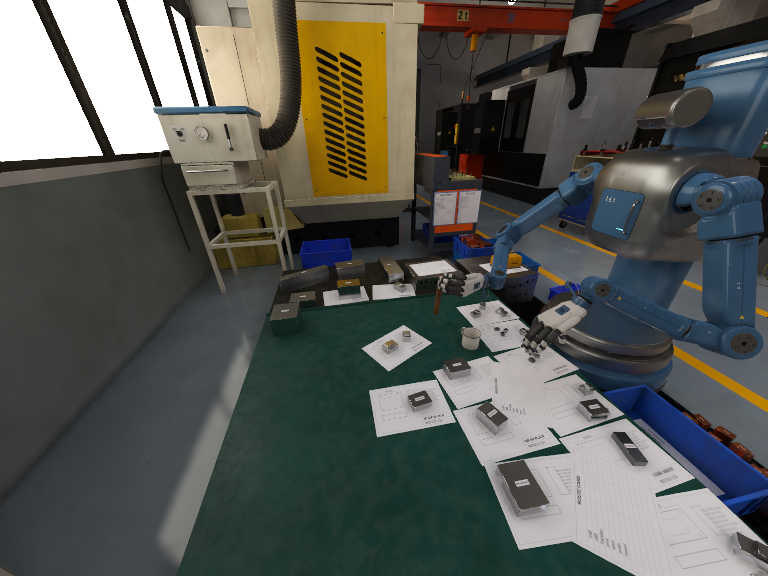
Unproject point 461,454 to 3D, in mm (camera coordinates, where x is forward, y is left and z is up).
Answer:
(913, -258, -555)

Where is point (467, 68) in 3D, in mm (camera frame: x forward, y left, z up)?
(10397, -3169, 8331)

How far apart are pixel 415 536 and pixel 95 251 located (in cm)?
204.8

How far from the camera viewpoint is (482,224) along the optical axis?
4022 mm

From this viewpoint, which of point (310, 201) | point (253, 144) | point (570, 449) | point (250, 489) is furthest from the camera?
point (310, 201)

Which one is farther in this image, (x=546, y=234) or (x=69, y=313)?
(x=546, y=234)

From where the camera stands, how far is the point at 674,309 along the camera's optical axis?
197.5 centimetres

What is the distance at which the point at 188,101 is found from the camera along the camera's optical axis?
293.1 cm

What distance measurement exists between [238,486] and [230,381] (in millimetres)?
752

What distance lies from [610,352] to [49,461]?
244.5 centimetres

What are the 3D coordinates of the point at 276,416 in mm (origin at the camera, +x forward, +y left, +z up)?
(1059, 415, -497)

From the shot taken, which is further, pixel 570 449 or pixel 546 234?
pixel 546 234

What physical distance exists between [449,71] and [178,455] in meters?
13.202

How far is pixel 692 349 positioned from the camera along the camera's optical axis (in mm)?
1609

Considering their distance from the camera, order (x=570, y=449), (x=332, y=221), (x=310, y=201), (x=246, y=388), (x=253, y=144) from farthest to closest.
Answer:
(x=332, y=221)
(x=310, y=201)
(x=253, y=144)
(x=246, y=388)
(x=570, y=449)

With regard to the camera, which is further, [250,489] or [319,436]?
[319,436]

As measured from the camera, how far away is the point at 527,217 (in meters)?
1.520

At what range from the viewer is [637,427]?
3.219ft

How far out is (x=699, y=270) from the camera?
251.5cm

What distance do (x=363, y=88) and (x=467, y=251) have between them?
1.646 meters

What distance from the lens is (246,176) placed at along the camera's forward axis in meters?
2.215

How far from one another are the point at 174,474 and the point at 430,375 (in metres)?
1.091

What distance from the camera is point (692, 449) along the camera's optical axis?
104.0cm
